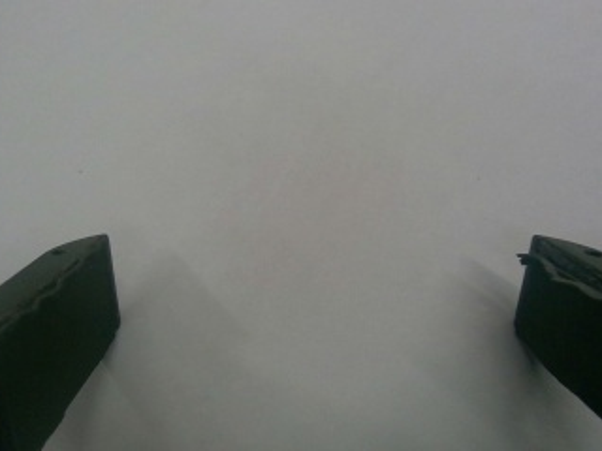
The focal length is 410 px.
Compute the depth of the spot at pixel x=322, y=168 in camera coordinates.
11.6 centimeters or so.
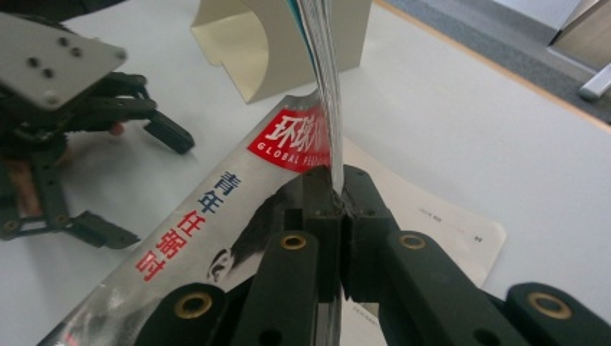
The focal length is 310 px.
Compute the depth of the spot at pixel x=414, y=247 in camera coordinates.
7.0 centimeters or so.
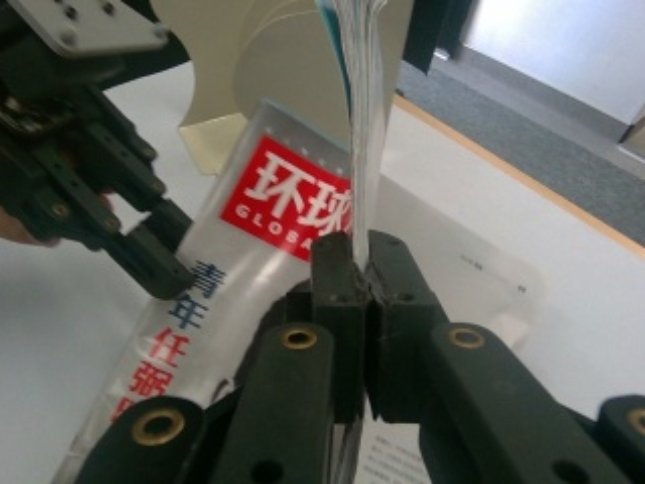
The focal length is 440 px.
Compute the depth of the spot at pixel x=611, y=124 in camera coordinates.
156.0 centimeters or so.
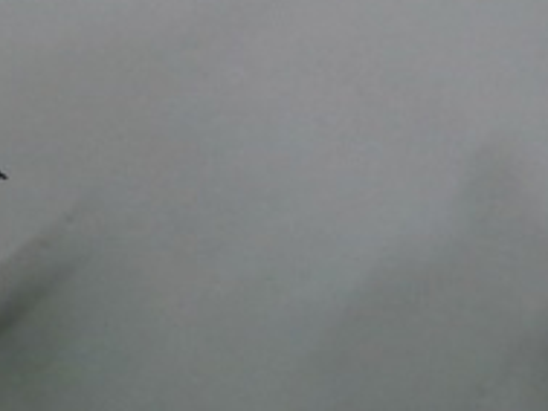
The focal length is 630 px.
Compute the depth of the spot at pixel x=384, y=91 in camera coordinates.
12.6 centimeters or so.
